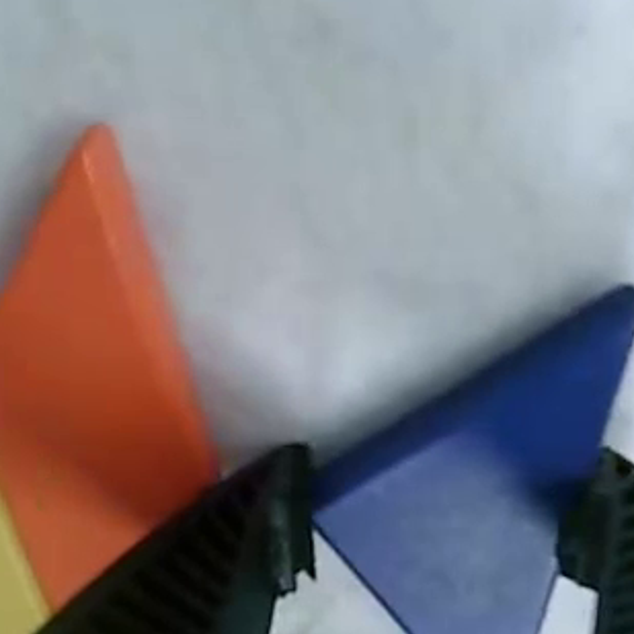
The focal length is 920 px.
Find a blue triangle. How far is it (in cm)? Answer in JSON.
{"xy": [440, 509], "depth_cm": 11.3}
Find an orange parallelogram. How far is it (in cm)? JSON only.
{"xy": [74, 382], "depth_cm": 10.5}
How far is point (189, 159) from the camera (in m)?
0.10
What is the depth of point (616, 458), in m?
0.11
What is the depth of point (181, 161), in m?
0.10
